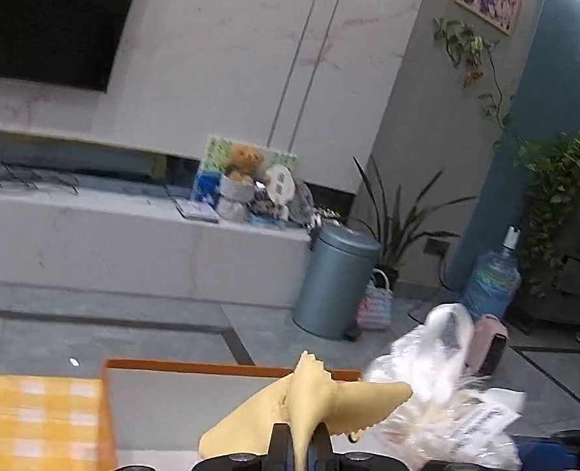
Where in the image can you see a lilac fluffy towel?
Not in this picture.

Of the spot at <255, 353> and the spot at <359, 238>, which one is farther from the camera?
The spot at <359, 238>.

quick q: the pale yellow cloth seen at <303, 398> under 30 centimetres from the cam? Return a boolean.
True

